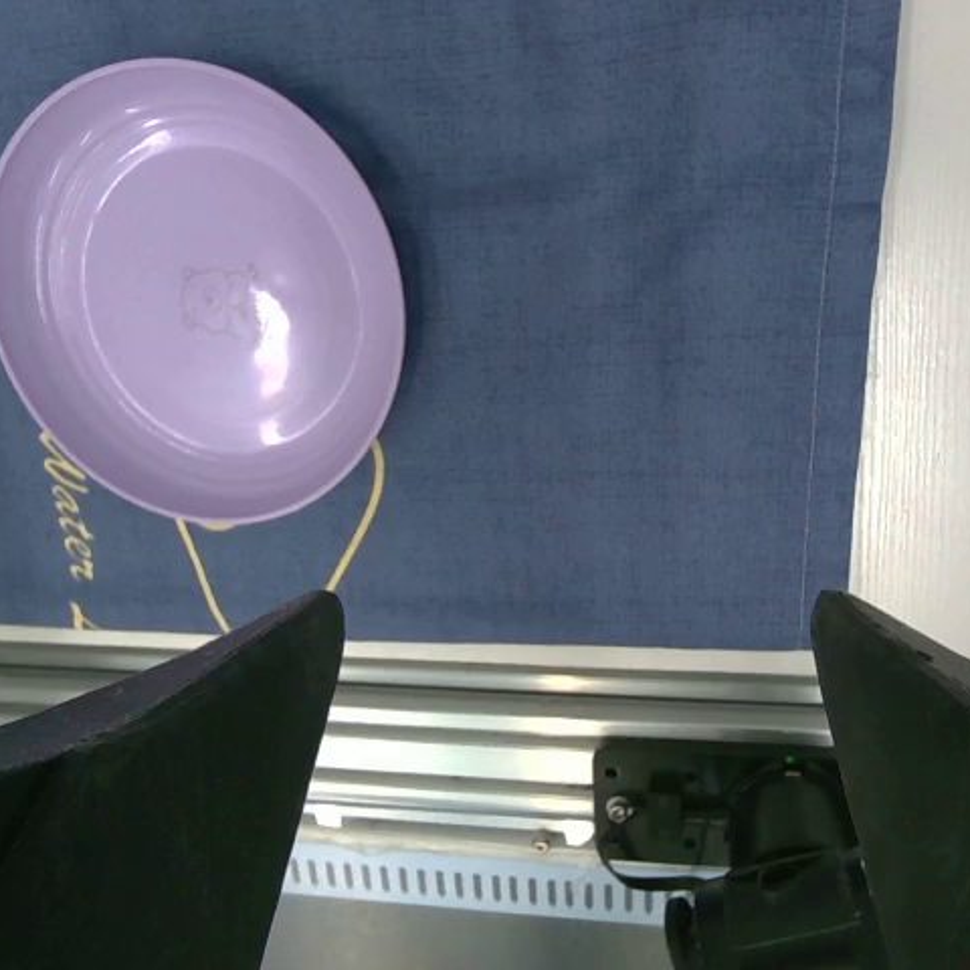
Is the plate's width bigger than 50 centimeters? True or false?
Answer:
False.
how far away is the plate from the camera in this shot
Answer:
About 36.3 centimeters.
